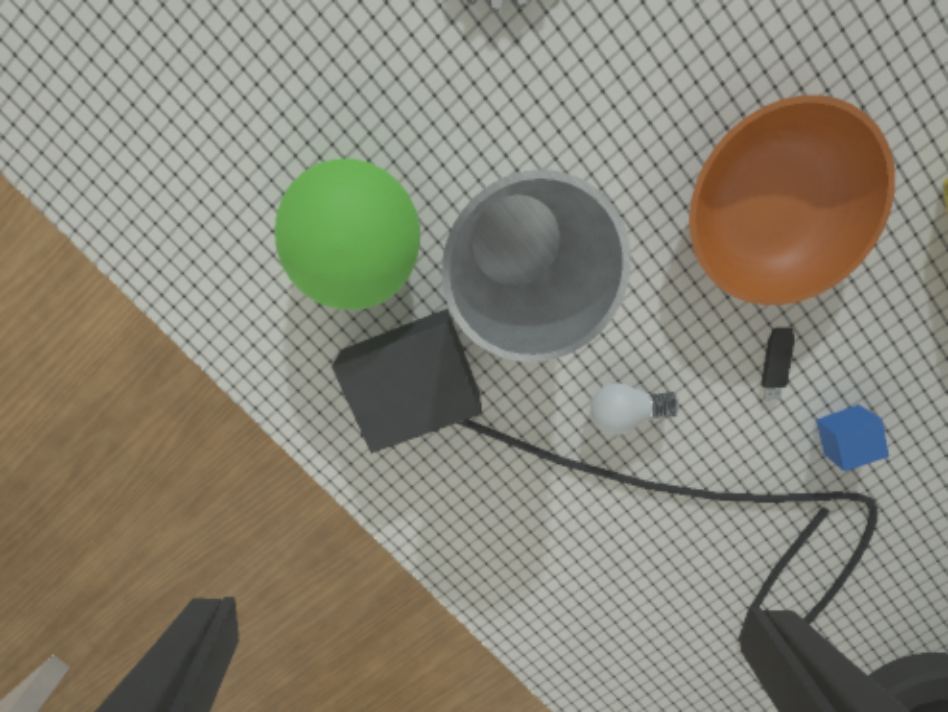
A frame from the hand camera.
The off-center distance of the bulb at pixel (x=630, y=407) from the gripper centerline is 9.1 centimetres to the right.
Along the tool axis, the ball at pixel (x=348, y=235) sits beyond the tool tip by 21.5 centimetres.
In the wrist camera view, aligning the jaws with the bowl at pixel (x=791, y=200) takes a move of 16.1 centimetres to the right and 5.1 centimetres up.
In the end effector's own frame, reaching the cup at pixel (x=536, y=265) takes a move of 4.2 centimetres to the right, 2.0 centimetres up and 27.5 centimetres forward.
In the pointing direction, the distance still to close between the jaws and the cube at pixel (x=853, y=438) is 25.4 centimetres.
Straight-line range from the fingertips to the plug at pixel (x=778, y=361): 32.0 centimetres.
